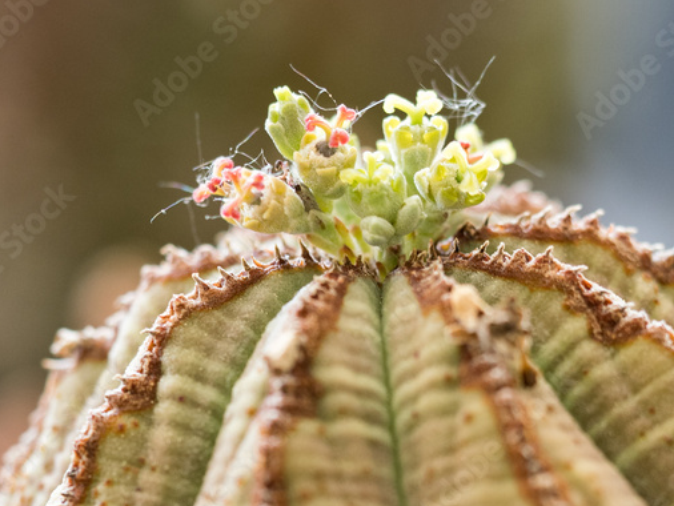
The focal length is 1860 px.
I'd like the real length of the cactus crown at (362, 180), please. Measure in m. 0.025 m
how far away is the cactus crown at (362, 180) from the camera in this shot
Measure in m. 0.142 m
